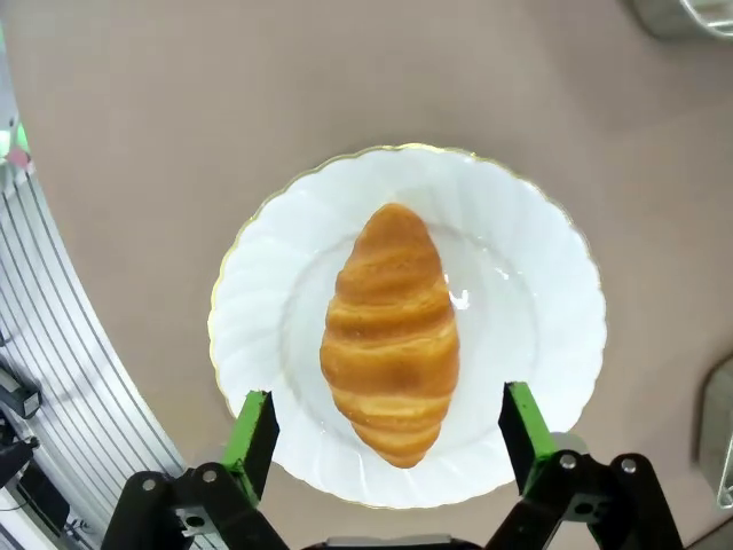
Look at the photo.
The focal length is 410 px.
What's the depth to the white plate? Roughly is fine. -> 21 centimeters
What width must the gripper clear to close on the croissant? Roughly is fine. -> 6 centimeters
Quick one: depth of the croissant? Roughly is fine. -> 18 centimeters
